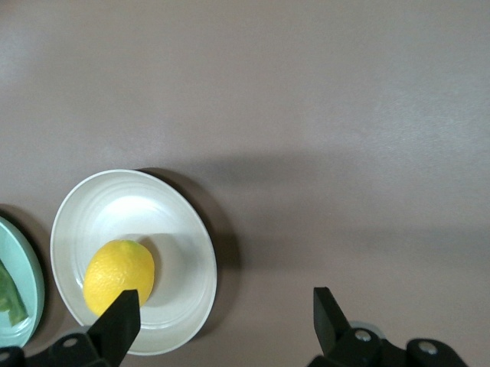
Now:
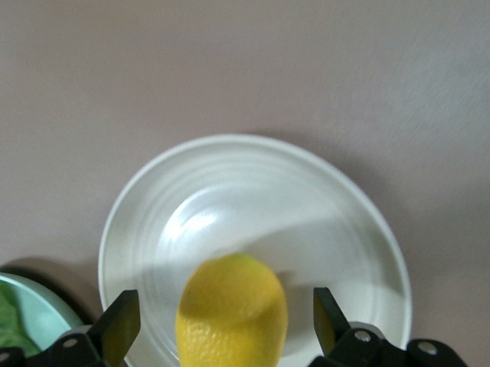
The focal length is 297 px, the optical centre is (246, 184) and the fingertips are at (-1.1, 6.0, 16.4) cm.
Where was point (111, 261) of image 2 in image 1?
[62, 224]
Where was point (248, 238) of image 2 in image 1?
[147, 232]
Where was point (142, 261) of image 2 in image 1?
[82, 229]
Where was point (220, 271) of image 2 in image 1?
[114, 249]
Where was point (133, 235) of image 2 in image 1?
[80, 211]
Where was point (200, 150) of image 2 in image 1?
[128, 173]
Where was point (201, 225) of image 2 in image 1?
[123, 216]
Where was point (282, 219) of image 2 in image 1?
[167, 227]
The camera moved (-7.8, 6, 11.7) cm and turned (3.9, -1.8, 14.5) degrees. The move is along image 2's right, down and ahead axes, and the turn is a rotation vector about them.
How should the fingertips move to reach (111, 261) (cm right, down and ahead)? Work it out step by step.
In image 1: (62, 224)
Lens distortion: small
With the camera's turn undone = (62, 224) rotated by (-3.9, 1.8, -14.5) degrees = (90, 288)
Parallax in y = 288 - 261 = 27 px
Pixels from centre = 288 - 184 = 104 px
Depth = (focal length * move down - pixels from centre * move ahead) / parallax = (297 * 6 - 104 * 11.7) / 27 = (1782 - 1216.8) / 27 = 565.2 / 27 = 20.9 cm
Right of the camera = (x - centre x) * depth / focal length = (111 - 246) * 20.9 / 297 = -9.5 cm
Down from the camera = (y - centre y) * depth / focal length = (261 - 184) * 20.9 / 297 = 5.4 cm
From the fingertips = (right, down, depth) - fingertips = (-9.5, 5.4, 20.9) - (-1.1, 6.0, 16.4) = (-8.4, -0.6, 4.5) cm
Would closing now pinch that exact spot? no
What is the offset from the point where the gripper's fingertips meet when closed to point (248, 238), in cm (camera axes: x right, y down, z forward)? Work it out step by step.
In image 1: (147, 232)
Lens distortion: small
With the camera's turn undone = (147, 232) rotated by (-3.9, 1.8, -14.5) degrees = (173, 275)
Parallax in x = 173 - 248 = -75 px
Pixels from centre = 173 - 246 = -73 px
Depth = (focal length * move right - pixels from centre * move ahead) / parallax = (297 * (-7.8) - (-73) * 11.7) / (-75) = (-2316.6 - (-854.1)) / (-75) = -1462.5 / (-75) = 19.5 cm
Right of the camera = (x - centre x) * depth / focal length = (248 - 246) * 19.5 / 297 = 0.1 cm
Down from the camera = (y - centre y) * depth / focal length = (238 - 184) * 19.5 / 297 = 3.5 cm
From the fingertips = (right, down, depth) - fingertips = (0.1, 3.5, 19.5) - (-1.1, 6.0, 16.4) = (1.2, -2.5, 3.1) cm
Would closing now pinch that exact spot? no
